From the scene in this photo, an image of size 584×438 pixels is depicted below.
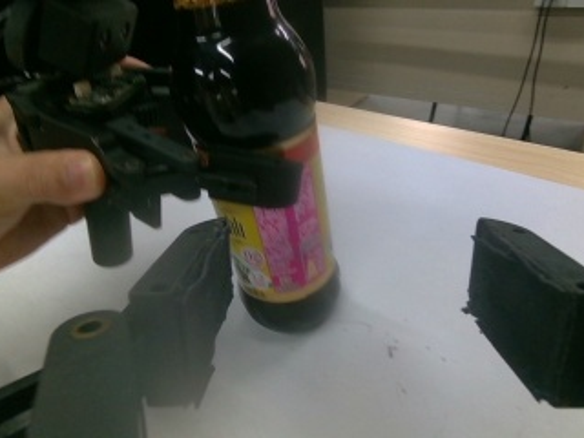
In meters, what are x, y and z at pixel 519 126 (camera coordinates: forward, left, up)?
(1.605, -0.955, 0.388)

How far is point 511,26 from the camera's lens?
1.217 meters

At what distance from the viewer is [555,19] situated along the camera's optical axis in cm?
114.0

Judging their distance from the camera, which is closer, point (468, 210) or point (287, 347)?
point (287, 347)

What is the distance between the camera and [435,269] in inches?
10.72

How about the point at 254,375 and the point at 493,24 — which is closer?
the point at 254,375

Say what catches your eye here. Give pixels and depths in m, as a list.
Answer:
- bottle [283, 249]: 0.204 m

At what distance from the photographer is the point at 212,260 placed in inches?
3.27

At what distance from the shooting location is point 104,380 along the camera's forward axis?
2.03 inches

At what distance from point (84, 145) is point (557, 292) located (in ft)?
0.527

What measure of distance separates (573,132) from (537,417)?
171.7 centimetres

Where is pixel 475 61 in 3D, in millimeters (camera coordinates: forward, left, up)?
(1342, -641, 551)

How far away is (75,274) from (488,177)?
0.364m

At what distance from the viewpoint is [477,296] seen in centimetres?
9.2

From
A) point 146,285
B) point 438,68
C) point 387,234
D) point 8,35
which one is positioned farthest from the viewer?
point 438,68

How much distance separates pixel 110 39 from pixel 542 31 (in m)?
1.410

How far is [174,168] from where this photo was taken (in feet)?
0.530

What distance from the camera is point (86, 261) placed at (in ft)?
1.132
